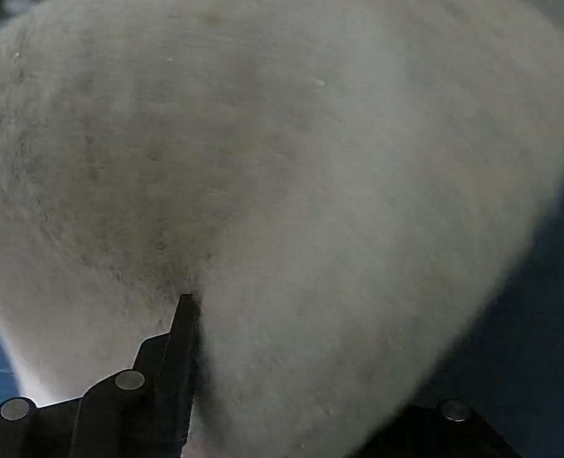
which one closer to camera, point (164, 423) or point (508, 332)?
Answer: point (164, 423)
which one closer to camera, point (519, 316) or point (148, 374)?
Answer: point (148, 374)
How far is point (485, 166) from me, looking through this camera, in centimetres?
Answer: ~9.0 cm
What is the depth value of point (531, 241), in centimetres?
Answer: ~9.7 cm
